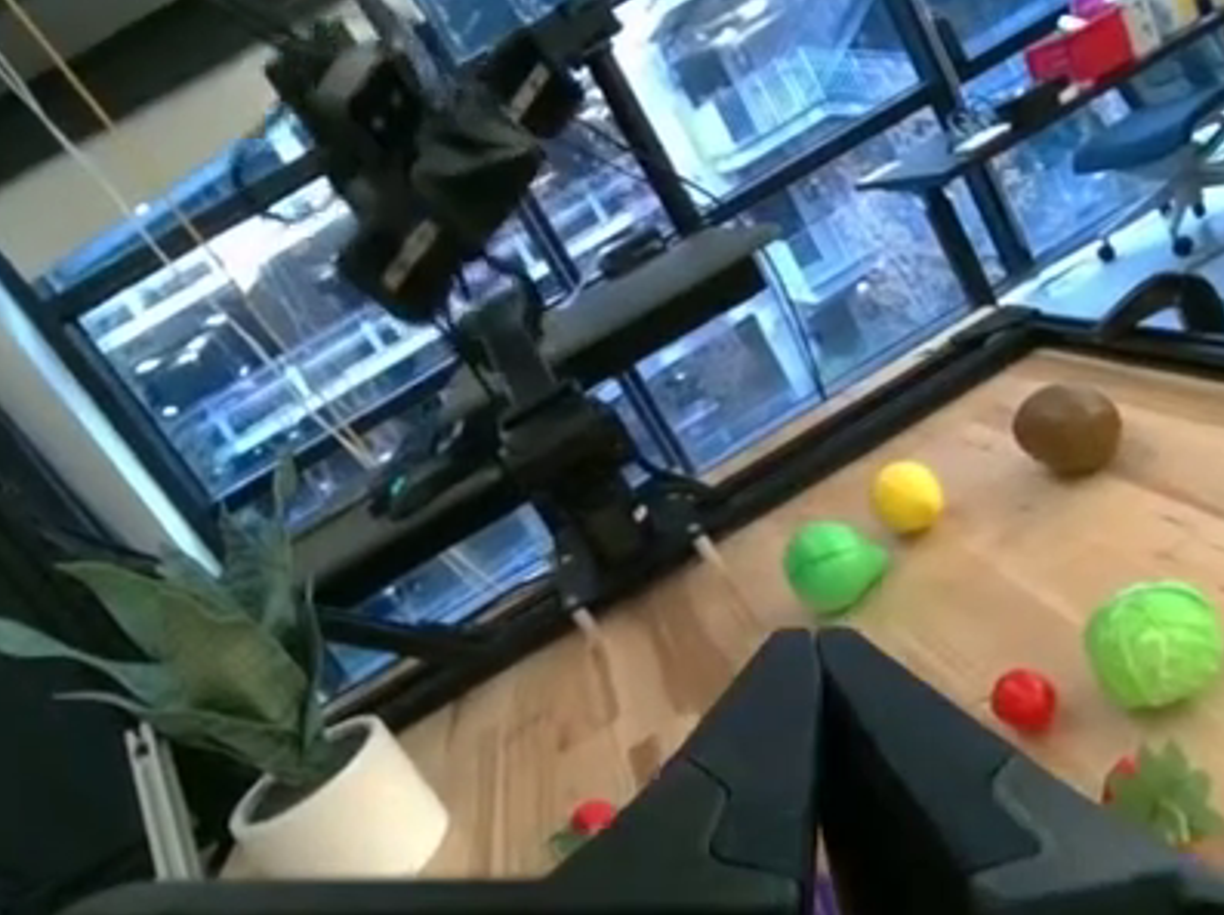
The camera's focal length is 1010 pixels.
Operator: Hey, how wide's the green ball at pixel (x=1157, y=645)?
Robot: Approx. 48 millimeters.
Operator: Checking: how far is the green ball at pixel (x=1157, y=645) from my camera right now?
Robot: Approx. 362 millimeters.
